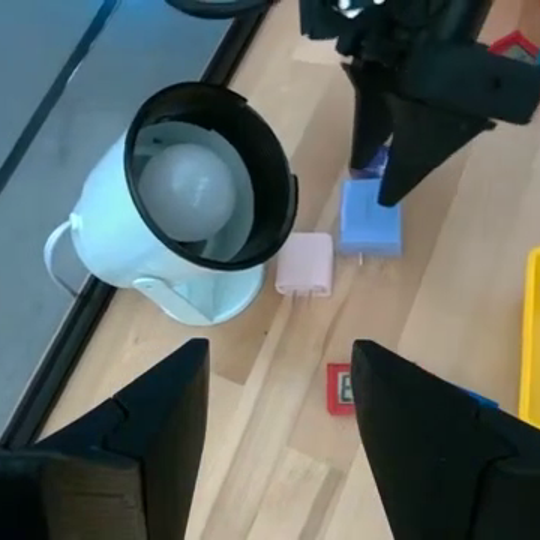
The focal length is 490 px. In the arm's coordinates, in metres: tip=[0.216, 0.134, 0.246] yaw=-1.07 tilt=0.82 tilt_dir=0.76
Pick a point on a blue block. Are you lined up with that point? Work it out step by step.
Blue block: pixel (371, 222)
Going straight down, the gripper lands at: (348, 456)
Gap right in the image: about 0.035 m
Gap up in the image: about 0.163 m
Image right, in the arm's axes = (cos(yaw), sin(yaw)) = (cos(-1.07), sin(-1.07)) = (0.480, -0.877)
Image up, in the arm's axes = (-sin(yaw), cos(yaw)) = (0.877, 0.480)
Move = gap right * image right + gap up * image up = 0.035 * (0.480, -0.877) + 0.163 * (0.877, 0.480) = (0.160, 0.048) m
Goal = tip + move = (0.216, 0.134) + (0.160, 0.048) = (0.376, 0.182) m
Length of the move = sqrt(0.160^2 + 0.048^2) = 0.167 m
Lined up (within 0.02 m)? 0.167 >= 0.02, so no
